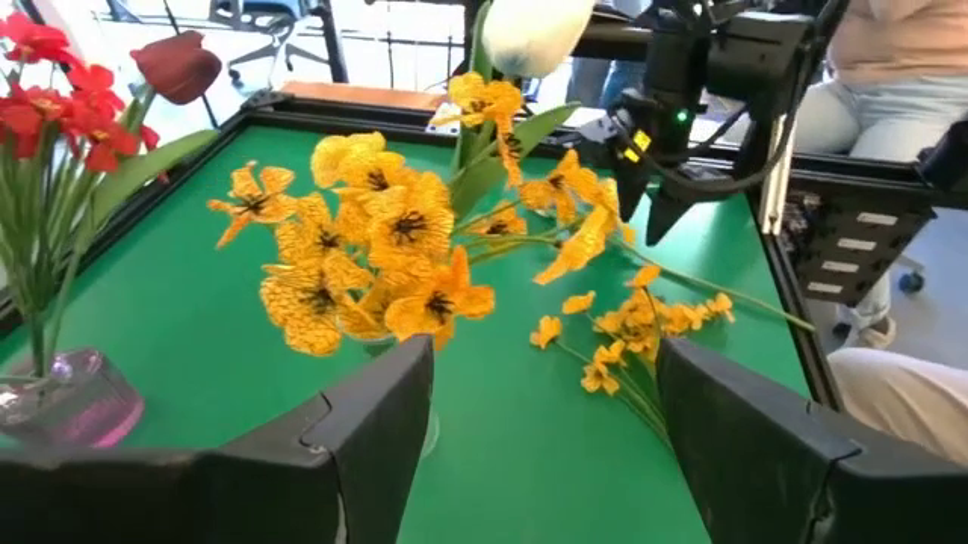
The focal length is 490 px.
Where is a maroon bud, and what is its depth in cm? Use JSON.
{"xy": [179, 67], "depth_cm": 29.7}
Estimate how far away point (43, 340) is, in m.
0.317
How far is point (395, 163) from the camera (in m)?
0.187
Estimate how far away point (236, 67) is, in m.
2.901
